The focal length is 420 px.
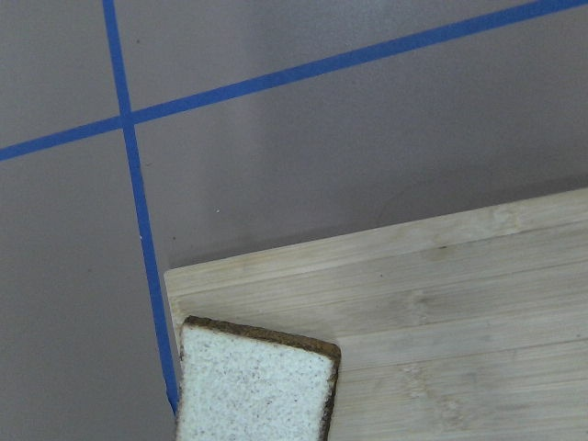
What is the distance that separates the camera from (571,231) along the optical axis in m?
0.246

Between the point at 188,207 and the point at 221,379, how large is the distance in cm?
12.7

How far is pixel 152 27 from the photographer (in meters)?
0.326

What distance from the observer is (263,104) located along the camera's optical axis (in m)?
0.307

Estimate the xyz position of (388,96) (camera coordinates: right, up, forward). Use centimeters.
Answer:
(6.3, 8.3, 28.7)

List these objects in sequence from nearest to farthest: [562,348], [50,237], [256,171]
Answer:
[562,348], [256,171], [50,237]

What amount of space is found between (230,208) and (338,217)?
81 mm

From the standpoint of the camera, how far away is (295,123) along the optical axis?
0.991 ft

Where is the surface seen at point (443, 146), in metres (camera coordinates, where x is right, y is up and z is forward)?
(0.097, 0.048, 0.280)

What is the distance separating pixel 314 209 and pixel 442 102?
11.0 cm

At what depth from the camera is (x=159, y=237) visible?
32.8 centimetres

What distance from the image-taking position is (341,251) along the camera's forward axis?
11.26 inches

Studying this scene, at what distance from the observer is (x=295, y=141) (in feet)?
0.992

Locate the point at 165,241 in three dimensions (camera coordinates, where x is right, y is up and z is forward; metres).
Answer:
(-0.099, -0.017, 0.327)

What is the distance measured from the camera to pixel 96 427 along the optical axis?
34.3 cm

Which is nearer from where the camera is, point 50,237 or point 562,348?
point 562,348

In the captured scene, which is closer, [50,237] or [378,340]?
[378,340]

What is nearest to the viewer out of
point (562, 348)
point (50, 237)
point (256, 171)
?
point (562, 348)

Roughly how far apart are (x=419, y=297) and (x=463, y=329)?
0.106 feet

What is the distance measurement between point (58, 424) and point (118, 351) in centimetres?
8.9

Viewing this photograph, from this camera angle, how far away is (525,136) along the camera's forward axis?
268mm

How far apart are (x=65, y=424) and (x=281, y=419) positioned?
0.644ft

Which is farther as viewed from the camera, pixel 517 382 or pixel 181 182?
pixel 181 182
